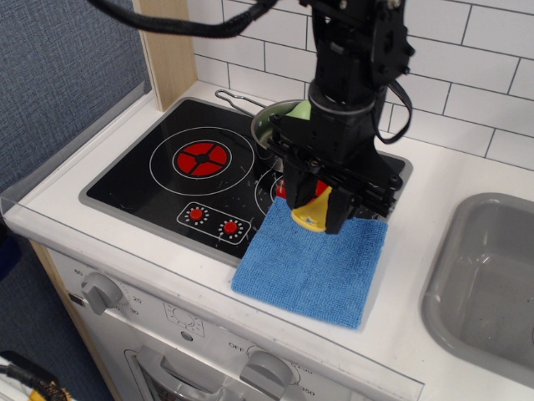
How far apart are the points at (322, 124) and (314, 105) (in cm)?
1.9
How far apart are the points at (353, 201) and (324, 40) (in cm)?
10.8
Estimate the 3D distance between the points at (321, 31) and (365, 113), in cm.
5.3
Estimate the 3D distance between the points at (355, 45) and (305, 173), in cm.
11.3
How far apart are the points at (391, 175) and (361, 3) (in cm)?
12.0
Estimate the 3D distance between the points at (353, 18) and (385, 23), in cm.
2.3
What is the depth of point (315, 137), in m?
0.323
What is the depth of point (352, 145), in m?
0.323
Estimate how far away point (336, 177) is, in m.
0.342
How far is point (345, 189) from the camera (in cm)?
33.1
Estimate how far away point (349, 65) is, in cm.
27.3
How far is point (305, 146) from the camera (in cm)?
33.5
